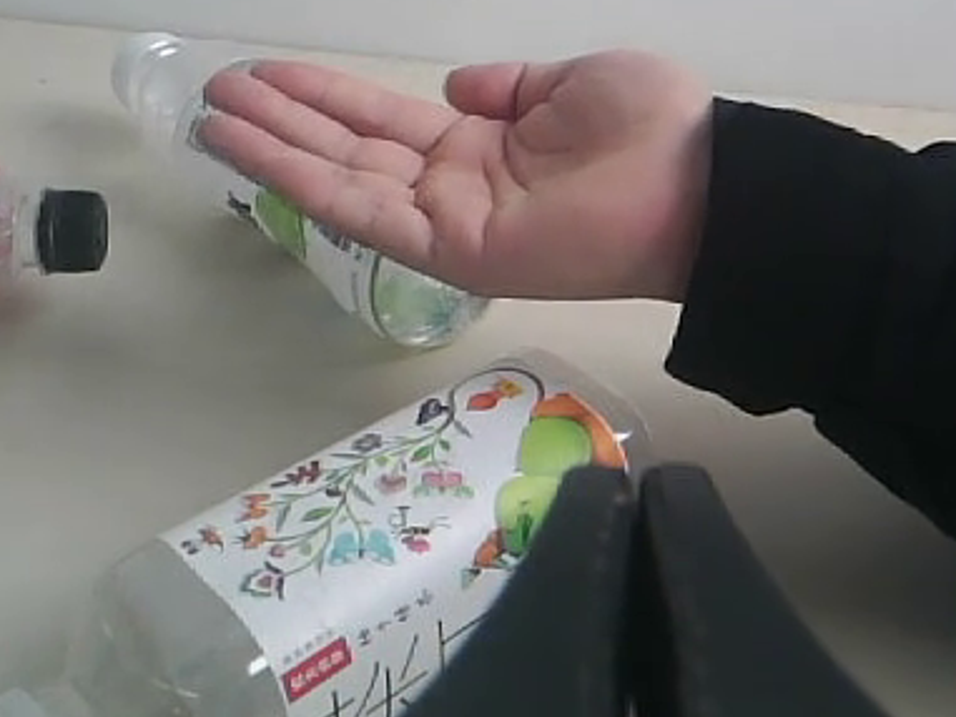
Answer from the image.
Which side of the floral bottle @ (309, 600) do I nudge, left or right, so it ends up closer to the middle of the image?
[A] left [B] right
A
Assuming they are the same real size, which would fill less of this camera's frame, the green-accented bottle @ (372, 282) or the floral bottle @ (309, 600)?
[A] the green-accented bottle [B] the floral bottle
A
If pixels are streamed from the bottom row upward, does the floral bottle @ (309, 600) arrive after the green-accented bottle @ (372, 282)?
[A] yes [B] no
B
